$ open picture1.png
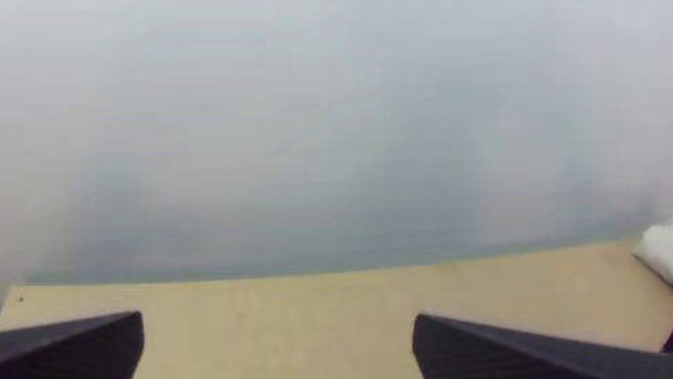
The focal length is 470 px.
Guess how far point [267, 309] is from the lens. roughly 54.4 cm
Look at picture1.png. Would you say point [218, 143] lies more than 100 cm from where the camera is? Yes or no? no
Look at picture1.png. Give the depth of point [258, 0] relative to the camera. roughly 54.1 cm
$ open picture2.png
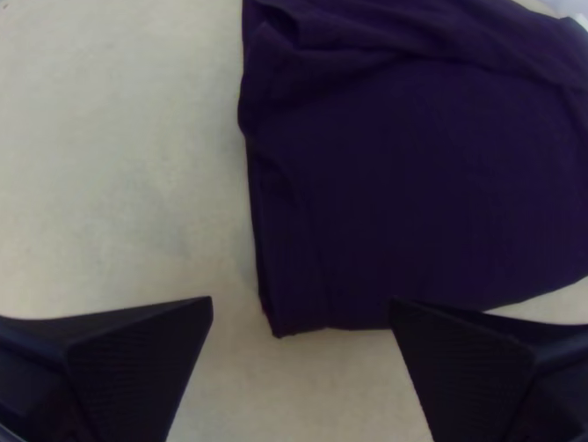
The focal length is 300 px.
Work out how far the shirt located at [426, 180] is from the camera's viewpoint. roughly 16.8 cm
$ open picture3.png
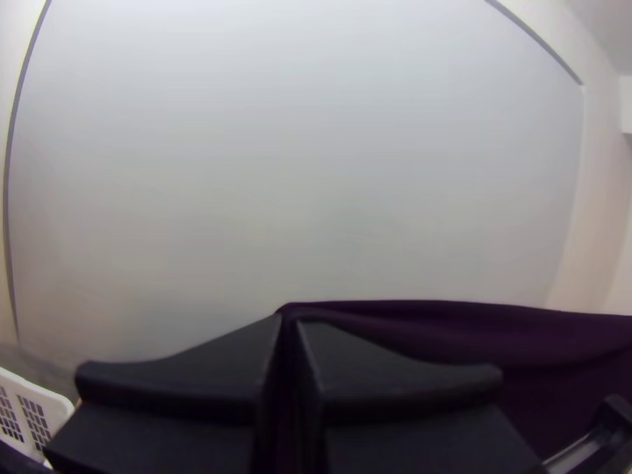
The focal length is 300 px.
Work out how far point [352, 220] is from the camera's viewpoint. roughly 69.7 cm
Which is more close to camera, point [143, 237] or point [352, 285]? point [143, 237]
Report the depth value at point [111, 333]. roughly 62.2 cm
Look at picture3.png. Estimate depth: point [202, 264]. roughly 64.4 cm
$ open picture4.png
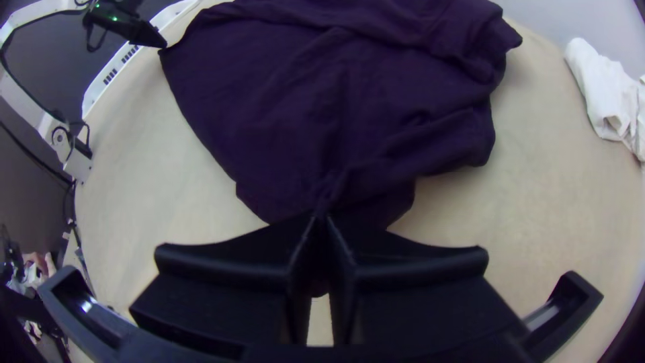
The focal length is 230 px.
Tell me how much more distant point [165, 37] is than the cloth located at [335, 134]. roughly 28.6 cm
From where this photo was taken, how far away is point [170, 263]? roughly 3.5 cm
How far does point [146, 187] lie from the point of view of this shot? roughly 22.1 cm
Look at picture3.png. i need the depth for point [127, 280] roughly 60.9 cm
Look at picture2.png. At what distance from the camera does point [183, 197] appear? roughly 14.5 cm
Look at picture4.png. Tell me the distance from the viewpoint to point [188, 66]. roughly 31.9 cm
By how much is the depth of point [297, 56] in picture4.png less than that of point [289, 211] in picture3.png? 42.0 cm
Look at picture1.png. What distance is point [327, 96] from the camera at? roughly 62.6 cm
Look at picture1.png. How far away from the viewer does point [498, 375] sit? roughly 7.5 cm
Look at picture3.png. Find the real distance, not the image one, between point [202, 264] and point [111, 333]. roughly 32.8 cm
